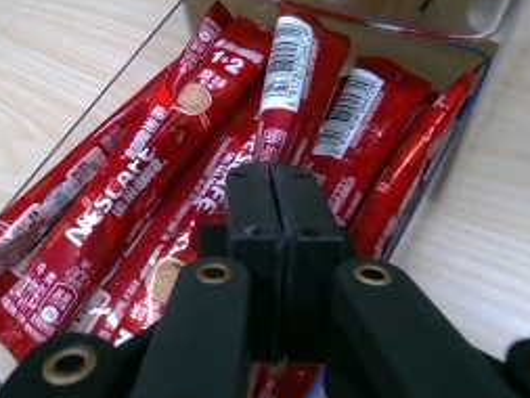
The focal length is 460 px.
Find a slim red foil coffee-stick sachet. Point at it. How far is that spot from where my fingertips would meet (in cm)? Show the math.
Where the fingertips would meet: pixel (256, 200), depth ≈ 11.2 cm
Slim red foil coffee-stick sachet: pixel (93, 233), depth ≈ 14.5 cm
Forward = object depth − fingertip depth = 14.5 − 11.2 = 3.3 cm
Right of the fingertips ≈ -4.9 cm
Down from the fingertips ≈ 1.3 cm
Total distance = √(forward² + right² + down²) = √(3.3² + (-4.9)² + 1.3²) = 6.0 cm
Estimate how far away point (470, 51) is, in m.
0.133
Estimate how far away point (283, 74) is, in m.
0.124
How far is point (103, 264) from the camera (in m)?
0.149
